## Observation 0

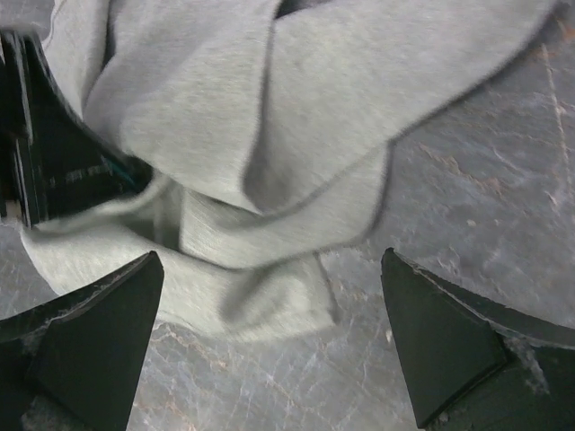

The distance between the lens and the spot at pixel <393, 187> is 22.2 cm.
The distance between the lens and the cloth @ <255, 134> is 23.1 cm.
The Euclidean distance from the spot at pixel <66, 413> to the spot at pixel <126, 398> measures 3.5 cm.
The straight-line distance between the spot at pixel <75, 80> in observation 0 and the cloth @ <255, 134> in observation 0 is 17.2 cm.
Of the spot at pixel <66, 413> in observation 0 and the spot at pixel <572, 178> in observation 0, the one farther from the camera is the spot at pixel <572, 178> in observation 0.
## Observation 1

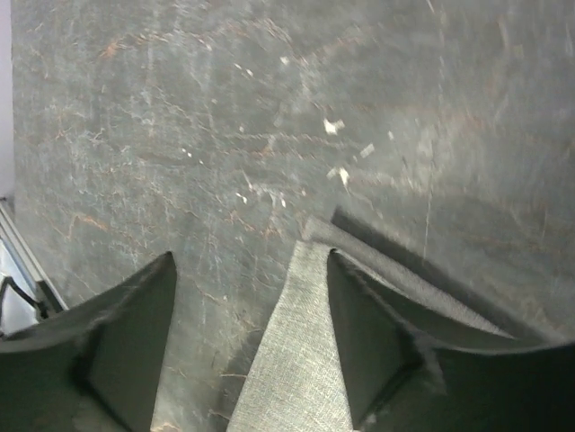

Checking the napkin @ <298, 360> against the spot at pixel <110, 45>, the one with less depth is the napkin @ <298, 360>.
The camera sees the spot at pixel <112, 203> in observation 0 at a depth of 24.7 cm.
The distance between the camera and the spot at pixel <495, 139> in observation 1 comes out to 15.2 cm.
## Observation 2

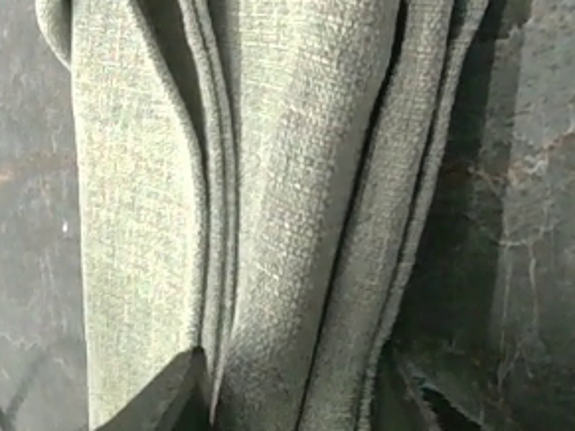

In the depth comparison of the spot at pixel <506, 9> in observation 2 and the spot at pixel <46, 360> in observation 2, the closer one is the spot at pixel <506, 9> in observation 2.
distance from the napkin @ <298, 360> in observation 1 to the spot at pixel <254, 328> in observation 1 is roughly 4.3 cm
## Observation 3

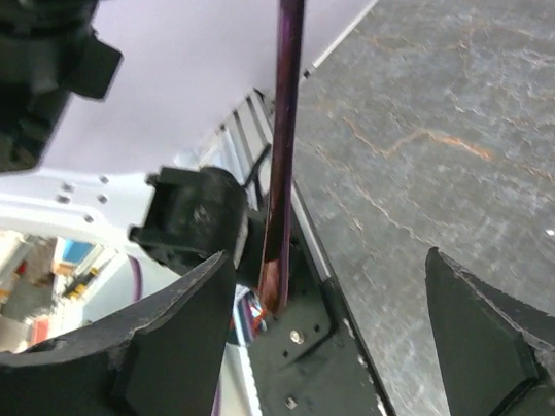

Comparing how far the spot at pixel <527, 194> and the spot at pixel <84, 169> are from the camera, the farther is the spot at pixel <84, 169>.
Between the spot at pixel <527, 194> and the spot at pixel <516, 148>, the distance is 4.0 cm.
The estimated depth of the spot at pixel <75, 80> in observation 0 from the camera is 29.9 cm.
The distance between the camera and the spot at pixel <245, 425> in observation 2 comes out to 14.1 cm.
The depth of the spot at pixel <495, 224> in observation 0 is 20.0 cm.
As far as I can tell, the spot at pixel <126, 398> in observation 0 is 11.1 cm from the camera.
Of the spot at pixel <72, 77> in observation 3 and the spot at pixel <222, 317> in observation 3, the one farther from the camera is the spot at pixel <72, 77> in observation 3.
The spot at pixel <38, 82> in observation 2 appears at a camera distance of 35.6 cm.
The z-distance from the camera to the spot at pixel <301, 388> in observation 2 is 14.0 cm.
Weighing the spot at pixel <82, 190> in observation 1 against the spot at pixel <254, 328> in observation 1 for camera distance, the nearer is the spot at pixel <254, 328> in observation 1.
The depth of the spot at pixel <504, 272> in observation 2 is 13.6 cm.
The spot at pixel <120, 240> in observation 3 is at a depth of 36.0 cm.
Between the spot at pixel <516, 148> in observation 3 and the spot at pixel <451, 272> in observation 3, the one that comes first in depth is the spot at pixel <451, 272> in observation 3.
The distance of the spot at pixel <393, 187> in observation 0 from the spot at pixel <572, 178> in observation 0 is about 8.4 cm.
